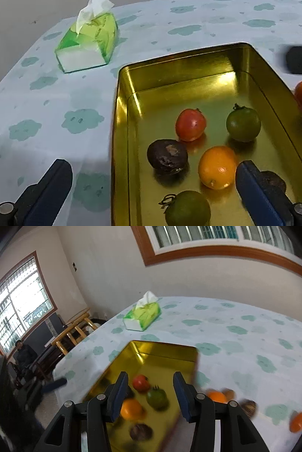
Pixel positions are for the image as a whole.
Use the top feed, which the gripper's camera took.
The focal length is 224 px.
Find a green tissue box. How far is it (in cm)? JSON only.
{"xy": [88, 43], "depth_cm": 36.7}
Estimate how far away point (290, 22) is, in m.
0.389
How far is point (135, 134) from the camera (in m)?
0.258
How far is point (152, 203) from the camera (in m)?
0.192
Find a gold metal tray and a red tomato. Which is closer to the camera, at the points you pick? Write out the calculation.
Gold metal tray: at (290, 108), depth ≈ 19.4 cm
Red tomato: at (190, 125), depth ≈ 22.3 cm
Depths: 19.4 < 22.3
Closer to the camera: gold metal tray
